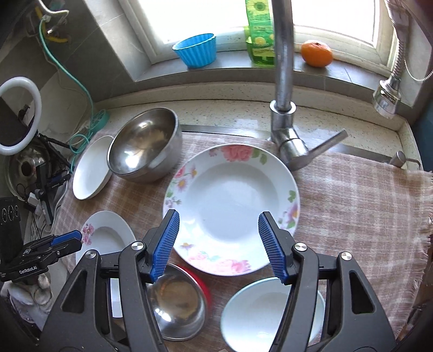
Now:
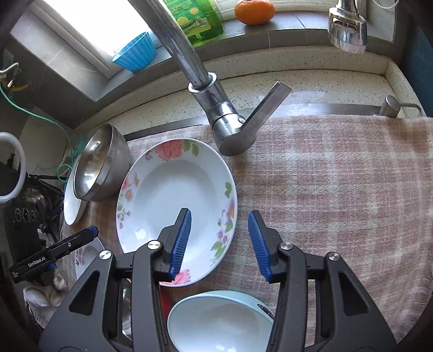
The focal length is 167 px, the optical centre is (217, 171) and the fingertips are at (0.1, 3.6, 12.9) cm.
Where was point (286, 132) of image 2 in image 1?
[327, 163]
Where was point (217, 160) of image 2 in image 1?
[283, 172]
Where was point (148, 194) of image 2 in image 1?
[203, 187]
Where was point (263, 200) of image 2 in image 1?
[307, 210]
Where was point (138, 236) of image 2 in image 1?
[188, 226]
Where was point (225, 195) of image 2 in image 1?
[288, 200]
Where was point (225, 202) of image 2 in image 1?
[287, 205]
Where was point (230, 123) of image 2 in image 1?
[297, 146]
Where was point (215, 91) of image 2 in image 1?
[290, 117]
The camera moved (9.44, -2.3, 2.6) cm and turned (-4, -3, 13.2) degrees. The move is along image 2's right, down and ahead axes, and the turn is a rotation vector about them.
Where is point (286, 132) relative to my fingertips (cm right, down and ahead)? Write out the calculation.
In image 1: (327, 163)
Lens distortion: too large to triangulate
Estimated depth: about 18.8 cm
Right of the camera: about 8.5 cm
Down from the camera: about -4.7 cm
From the fingertips = (right, down, depth) - fingertips = (8.5, -4.7, 18.8) - (0.1, 3.6, 12.9) = (8.4, -8.3, 5.9) cm
Between the fingers? no
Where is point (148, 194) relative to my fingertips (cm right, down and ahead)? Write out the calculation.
In image 1: (203, 187)
Lens distortion: too large to triangulate
Estimated depth: about 22.5 cm
Right of the camera: about -10.0 cm
Down from the camera: about 3.2 cm
From the fingertips = (right, down, depth) - fingertips = (-10.0, 3.2, 22.5) - (0.1, 3.6, 12.9) = (-10.1, -0.4, 9.6) cm
Between the fingers? no
